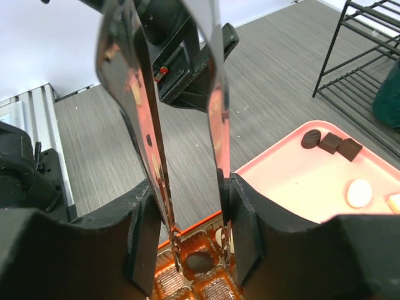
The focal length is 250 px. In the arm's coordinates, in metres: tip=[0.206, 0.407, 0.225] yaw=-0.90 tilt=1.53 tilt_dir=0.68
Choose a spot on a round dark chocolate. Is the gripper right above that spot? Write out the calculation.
Round dark chocolate: at (200, 260)
Spot straight below the gripper: (217, 260)
Gap right in the picture: about -0.022 m
Gap up in the picture: about 0.000 m
Picture right, in the arm's axes = (cos(yaw), sin(yaw)) = (cos(-0.90), sin(-0.90)) = (0.622, -0.783)
Picture up, in the arm's axes = (-sin(yaw), cos(yaw)) = (0.783, 0.622)
Move = gap right * picture right + gap up * picture up = -0.022 * (0.622, -0.783) + 0.000 * (0.783, 0.622) = (-0.014, 0.017) m
New position = tip + move = (0.206, 0.407) + (-0.014, 0.017) = (0.192, 0.424) m
Distance to move = sqrt((-0.014)^2 + 0.017^2) = 0.022 m
Lined up (within 0.02 m)? 0.022 >= 0.02, so no
